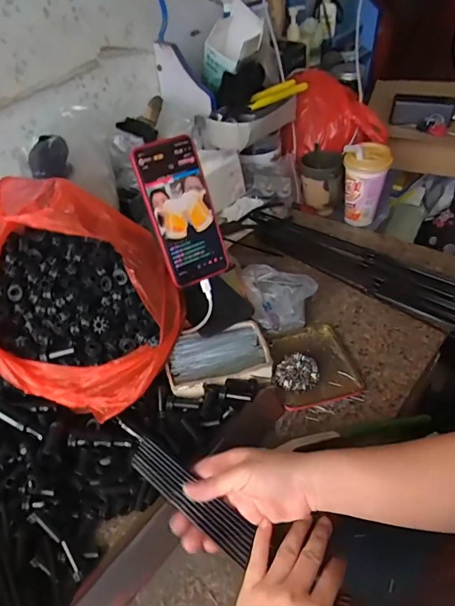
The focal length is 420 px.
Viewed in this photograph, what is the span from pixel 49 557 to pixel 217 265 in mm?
365

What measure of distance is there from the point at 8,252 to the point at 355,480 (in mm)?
475

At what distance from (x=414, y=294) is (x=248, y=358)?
0.875 feet

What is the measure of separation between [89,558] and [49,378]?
18.9 centimetres

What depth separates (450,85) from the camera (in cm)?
113.4

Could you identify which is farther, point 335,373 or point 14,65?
point 14,65

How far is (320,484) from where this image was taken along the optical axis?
1.128ft

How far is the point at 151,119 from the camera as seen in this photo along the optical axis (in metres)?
0.810

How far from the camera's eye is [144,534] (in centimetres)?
39.3

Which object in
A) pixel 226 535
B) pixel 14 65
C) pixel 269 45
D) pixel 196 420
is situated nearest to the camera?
pixel 226 535

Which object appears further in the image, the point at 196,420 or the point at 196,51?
the point at 196,51

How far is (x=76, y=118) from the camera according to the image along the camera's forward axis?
0.671 m

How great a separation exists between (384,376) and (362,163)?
42.5cm

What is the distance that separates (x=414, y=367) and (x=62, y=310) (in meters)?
0.437

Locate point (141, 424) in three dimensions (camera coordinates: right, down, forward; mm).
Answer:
(-97, 138, 465)

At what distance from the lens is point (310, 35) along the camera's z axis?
3.696 feet

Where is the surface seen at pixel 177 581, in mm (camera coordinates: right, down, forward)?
(-47, 261, 371)

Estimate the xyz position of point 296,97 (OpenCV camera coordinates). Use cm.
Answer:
(13.6, -40.2, 86.4)

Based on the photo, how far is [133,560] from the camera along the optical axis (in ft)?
1.244

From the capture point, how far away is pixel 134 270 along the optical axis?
497 millimetres

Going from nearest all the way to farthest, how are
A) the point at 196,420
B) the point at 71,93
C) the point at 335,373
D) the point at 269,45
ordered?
the point at 196,420 → the point at 335,373 → the point at 71,93 → the point at 269,45

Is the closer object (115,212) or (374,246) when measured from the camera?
(115,212)

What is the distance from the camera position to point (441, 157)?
96.5 cm
